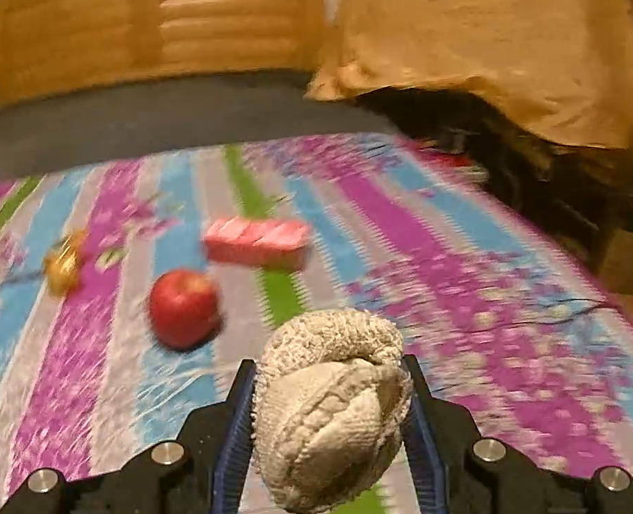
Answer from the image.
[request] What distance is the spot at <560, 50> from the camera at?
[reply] I'd say 1.27 m.
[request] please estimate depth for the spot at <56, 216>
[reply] The spot at <56, 216> sits about 0.65 m away.
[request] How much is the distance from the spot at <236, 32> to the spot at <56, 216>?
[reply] Best guess: 1.32 m.
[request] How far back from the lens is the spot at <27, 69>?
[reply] Depth: 1.43 m.
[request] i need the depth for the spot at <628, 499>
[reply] It's roughly 0.05 m from the lens.
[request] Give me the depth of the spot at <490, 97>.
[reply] Looks like 1.23 m.
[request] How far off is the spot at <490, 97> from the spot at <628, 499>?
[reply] My estimate is 1.39 m.
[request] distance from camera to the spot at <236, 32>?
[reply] Roughly 1.62 m.
